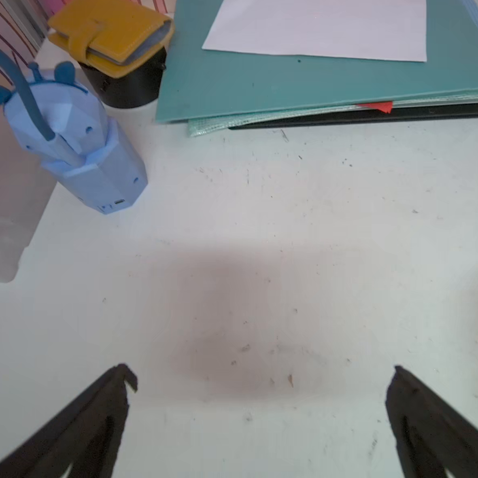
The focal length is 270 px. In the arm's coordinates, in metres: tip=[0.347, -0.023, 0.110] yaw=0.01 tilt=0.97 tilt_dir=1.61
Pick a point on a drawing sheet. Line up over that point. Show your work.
Drawing sheet: pixel (350, 25)
Spot straight below the gripper: (262, 387)
Gap right in the image: about 0.093 m
Gap up in the image: about 0.293 m
Image right, in the arm's axes = (cos(yaw), sin(yaw)) = (cos(0.01), sin(0.01)) = (1.000, 0.010)
Image up, in the arm's axes = (-sin(yaw), cos(yaw)) = (-0.010, 1.000)
Move = gap right * image right + gap up * image up = 0.093 * (1.000, 0.010) + 0.293 * (-0.010, 1.000) = (0.090, 0.294) m
Goal = tip + move = (0.347, -0.023) + (0.090, 0.294) = (0.437, 0.271) m
Distance to move = sqrt(0.090^2 + 0.294^2) = 0.307 m
Lined up before the move (within 0.02 m)? 0.307 >= 0.02, so no
